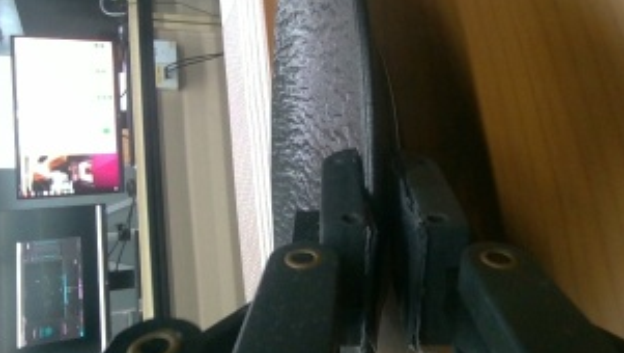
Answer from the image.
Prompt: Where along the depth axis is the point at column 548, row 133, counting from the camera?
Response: ~11.4cm

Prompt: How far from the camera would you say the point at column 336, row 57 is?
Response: ~14.6cm

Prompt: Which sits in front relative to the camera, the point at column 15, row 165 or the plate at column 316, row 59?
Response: the plate at column 316, row 59

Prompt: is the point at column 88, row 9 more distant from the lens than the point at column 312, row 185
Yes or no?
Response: yes

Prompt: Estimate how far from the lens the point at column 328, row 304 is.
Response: ~6.3cm

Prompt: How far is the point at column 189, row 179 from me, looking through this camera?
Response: ~154.8cm

